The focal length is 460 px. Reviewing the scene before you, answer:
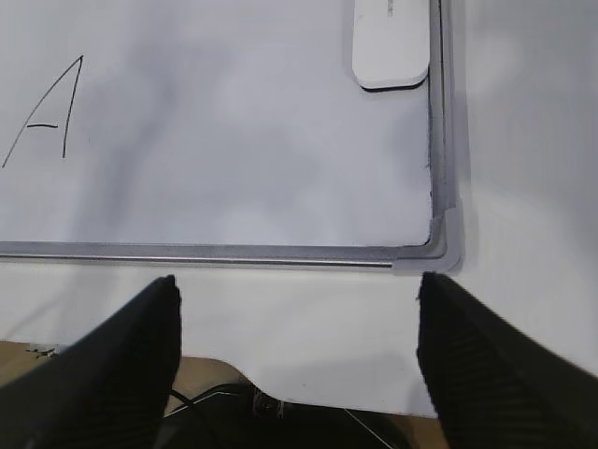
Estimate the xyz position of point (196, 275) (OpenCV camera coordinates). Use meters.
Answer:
(-0.086, 0.056, 0.380)

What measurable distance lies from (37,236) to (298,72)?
0.286m

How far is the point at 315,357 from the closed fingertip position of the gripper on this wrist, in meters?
0.228

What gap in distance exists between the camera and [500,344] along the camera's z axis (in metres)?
0.084

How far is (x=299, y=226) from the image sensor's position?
1.206ft

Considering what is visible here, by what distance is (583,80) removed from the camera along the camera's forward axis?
35.7cm

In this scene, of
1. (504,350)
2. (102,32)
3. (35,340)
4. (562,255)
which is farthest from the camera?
(102,32)

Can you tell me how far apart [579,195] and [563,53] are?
122mm

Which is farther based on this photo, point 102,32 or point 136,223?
point 102,32

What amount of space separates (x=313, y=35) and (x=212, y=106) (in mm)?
116

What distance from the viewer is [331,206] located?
1.204 feet

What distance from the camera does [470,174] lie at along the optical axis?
0.352 metres

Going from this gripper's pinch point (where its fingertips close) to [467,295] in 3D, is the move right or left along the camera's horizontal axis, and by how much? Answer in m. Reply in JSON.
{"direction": "right", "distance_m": 0.039}

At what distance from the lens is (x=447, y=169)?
34.9 centimetres

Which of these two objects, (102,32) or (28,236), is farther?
(102,32)

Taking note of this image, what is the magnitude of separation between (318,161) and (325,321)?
131mm

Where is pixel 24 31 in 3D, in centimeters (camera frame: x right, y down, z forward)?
(-32.3, -20.6, 54.0)

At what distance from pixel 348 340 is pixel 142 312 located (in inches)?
10.05

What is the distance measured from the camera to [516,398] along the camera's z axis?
0.070 meters

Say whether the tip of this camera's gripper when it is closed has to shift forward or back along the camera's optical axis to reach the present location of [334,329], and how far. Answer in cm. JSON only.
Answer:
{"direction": "forward", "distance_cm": 21.6}

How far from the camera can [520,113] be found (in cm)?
36.0

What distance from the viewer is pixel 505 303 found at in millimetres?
315

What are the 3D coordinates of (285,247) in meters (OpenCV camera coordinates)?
(-0.013, 0.032, 0.364)

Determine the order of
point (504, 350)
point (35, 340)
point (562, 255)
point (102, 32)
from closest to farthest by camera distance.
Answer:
point (504, 350) < point (562, 255) < point (35, 340) < point (102, 32)

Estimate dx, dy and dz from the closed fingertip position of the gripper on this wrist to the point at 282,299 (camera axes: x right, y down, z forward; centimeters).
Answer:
(-1.3, 4.6, 23.3)

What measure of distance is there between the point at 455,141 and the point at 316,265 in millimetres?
146

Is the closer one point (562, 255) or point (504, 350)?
point (504, 350)
